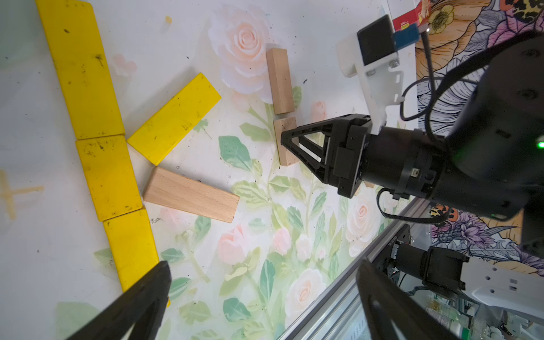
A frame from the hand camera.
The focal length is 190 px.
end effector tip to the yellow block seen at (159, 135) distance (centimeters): 13.9
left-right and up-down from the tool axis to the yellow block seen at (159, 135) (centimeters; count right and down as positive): (-9.3, -3.4)
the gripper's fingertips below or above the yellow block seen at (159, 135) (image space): below
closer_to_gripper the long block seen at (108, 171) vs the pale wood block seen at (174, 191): pale wood block
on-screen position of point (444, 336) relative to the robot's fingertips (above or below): below
